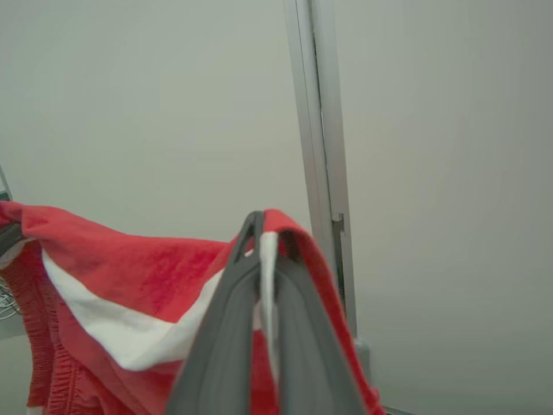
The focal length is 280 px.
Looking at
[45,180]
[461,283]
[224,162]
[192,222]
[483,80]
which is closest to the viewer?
[483,80]

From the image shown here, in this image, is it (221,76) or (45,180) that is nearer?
(221,76)

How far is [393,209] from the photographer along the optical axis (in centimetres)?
46.7

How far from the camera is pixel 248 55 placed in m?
0.474

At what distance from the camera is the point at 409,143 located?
1.399 ft

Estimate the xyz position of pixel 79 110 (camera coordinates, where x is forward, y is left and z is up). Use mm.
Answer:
(665, 482, 238)

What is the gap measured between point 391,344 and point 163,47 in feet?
2.379

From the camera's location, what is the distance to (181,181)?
0.613 meters

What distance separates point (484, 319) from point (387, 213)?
239 mm

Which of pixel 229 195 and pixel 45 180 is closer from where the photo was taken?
pixel 229 195

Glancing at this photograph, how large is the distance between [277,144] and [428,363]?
50.0cm

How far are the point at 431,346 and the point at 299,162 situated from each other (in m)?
0.415

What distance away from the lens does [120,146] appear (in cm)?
65.2

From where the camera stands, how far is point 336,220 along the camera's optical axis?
0.514m

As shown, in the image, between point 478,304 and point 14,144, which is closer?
point 478,304

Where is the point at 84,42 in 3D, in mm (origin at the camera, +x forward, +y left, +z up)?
(595, 426, 367)

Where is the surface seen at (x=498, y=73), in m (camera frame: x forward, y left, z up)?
(0.361, -0.288, 0.174)

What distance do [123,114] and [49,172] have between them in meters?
0.377

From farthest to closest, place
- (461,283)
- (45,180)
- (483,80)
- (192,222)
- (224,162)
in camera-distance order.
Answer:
(45,180)
(192,222)
(224,162)
(461,283)
(483,80)

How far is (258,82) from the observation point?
19.00 inches

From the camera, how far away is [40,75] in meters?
0.680

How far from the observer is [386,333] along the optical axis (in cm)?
54.8

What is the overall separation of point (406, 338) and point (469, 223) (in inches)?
9.87
